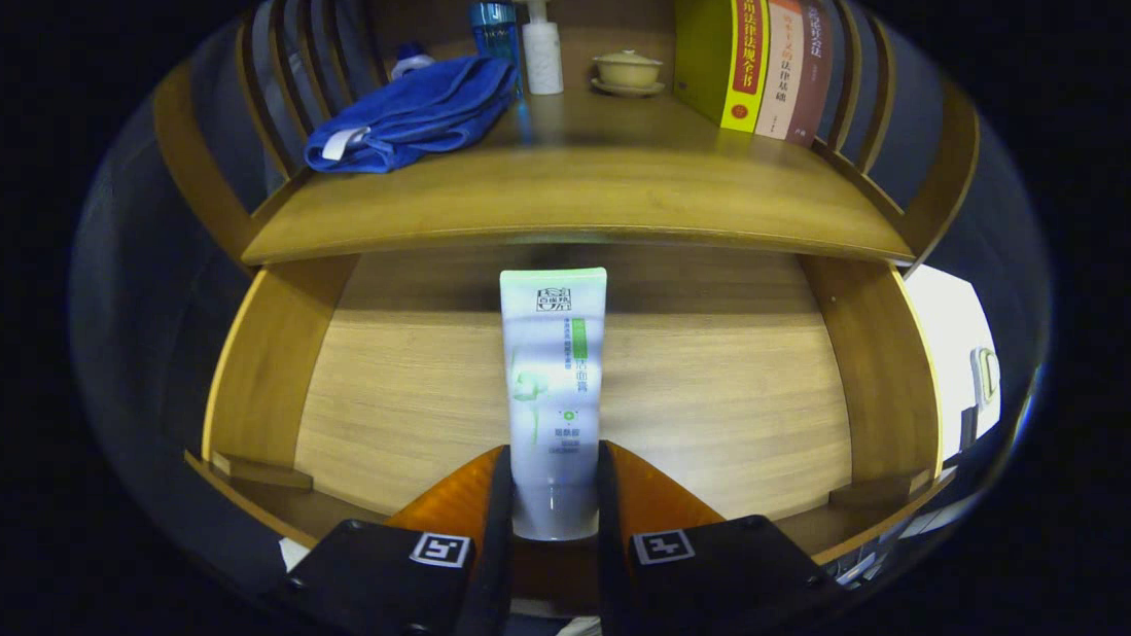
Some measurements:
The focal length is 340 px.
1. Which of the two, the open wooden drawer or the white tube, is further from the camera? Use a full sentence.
Comparing the white tube and the open wooden drawer, the more distant object is the open wooden drawer.
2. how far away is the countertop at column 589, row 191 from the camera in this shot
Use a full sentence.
Along the camera's viewing axis, the countertop is 185 mm out.
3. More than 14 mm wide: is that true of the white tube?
Yes
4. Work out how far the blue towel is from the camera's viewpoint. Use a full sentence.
From the viewpoint of this photo, the blue towel is 198 mm away.
